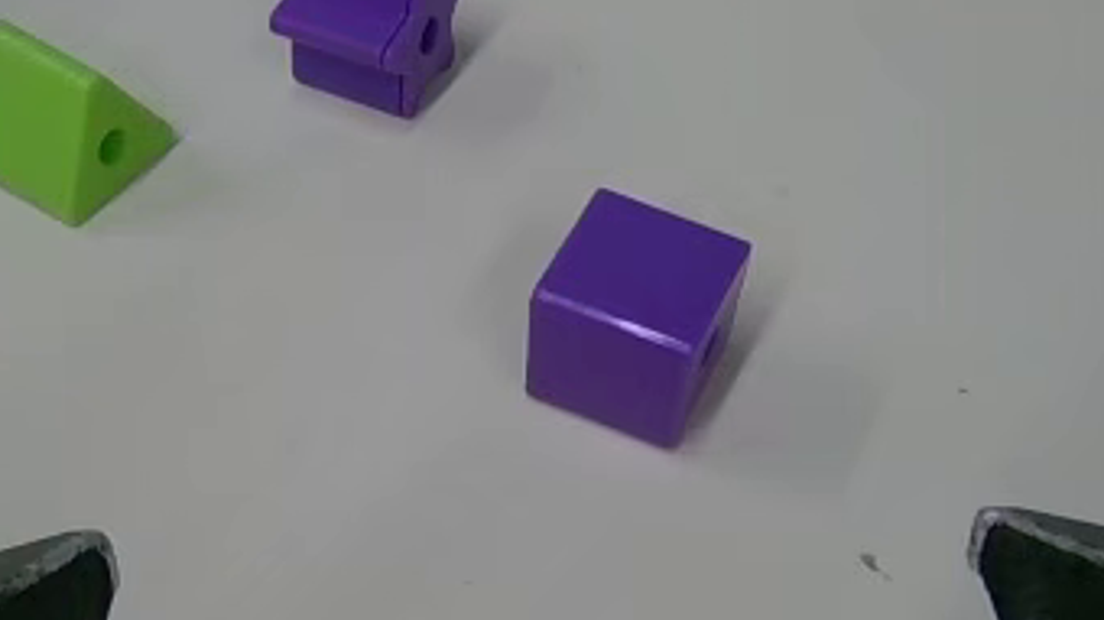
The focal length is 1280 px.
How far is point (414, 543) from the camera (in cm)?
20.8
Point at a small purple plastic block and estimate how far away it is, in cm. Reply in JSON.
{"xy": [631, 316], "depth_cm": 20.4}
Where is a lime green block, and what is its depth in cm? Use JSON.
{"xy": [69, 137], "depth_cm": 24.9}
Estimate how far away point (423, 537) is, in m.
0.21
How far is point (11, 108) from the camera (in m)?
0.26
